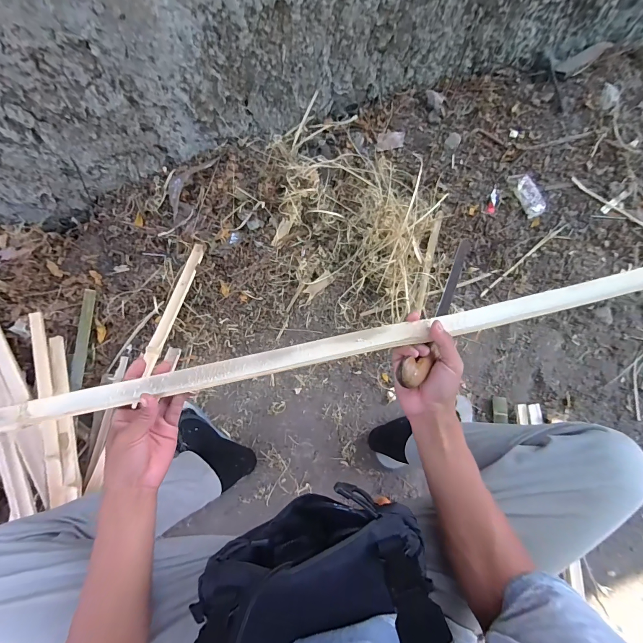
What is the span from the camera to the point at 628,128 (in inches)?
37.48

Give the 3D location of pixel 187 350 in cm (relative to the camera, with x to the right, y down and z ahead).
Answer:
(-34.7, 7.9, 87.4)

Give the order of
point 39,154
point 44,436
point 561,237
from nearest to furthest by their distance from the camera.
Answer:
point 44,436
point 39,154
point 561,237

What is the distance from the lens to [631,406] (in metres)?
0.764

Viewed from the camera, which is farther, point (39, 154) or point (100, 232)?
point (100, 232)

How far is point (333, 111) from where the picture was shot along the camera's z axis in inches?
37.51

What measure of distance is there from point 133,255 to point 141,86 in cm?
39.0

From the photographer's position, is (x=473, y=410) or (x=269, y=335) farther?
(x=269, y=335)

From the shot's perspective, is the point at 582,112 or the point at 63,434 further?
the point at 582,112

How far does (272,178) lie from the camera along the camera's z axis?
862mm

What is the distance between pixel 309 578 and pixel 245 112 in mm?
974

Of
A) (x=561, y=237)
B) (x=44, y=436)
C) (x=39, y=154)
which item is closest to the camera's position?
(x=44, y=436)

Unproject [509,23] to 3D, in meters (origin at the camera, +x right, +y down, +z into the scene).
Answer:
(0.489, -0.764, 0.892)

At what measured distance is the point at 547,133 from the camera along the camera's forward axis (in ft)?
3.100

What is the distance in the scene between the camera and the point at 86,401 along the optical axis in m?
0.409

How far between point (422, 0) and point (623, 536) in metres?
1.259

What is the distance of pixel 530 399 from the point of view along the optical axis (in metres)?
0.785

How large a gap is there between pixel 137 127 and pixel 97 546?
0.859m

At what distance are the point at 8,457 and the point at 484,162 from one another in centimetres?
138.6

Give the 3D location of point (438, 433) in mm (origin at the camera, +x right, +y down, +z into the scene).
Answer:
(144, 138, 391)

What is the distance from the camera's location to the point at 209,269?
35.48 inches

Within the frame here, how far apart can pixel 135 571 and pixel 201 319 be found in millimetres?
606

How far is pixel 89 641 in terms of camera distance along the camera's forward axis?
1.071 ft
